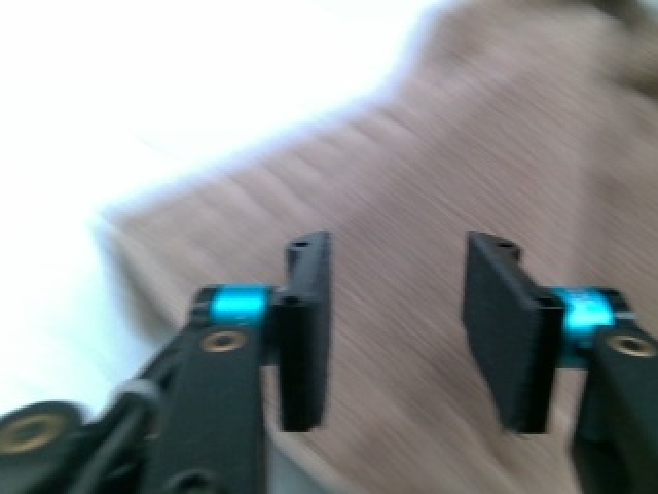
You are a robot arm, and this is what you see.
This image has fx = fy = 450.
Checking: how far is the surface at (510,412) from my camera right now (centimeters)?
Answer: Roughly 7.9 centimeters from the viewpoint.
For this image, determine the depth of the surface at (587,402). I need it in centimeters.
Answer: 6.8 centimeters, roughly.
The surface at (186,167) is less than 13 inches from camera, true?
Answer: Yes.
